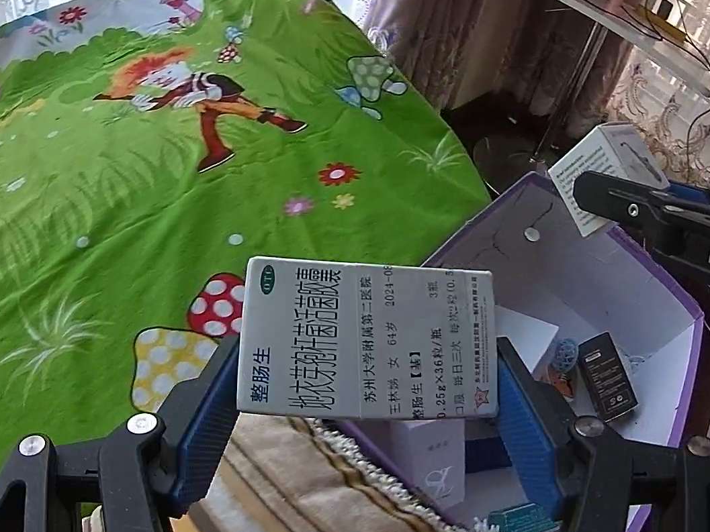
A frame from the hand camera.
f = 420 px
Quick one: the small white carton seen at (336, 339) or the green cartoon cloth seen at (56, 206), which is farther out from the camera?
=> The green cartoon cloth.
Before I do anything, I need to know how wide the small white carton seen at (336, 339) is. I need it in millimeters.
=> Maybe 38 millimeters.
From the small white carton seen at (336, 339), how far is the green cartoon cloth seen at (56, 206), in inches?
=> Approximately 12.1 inches.
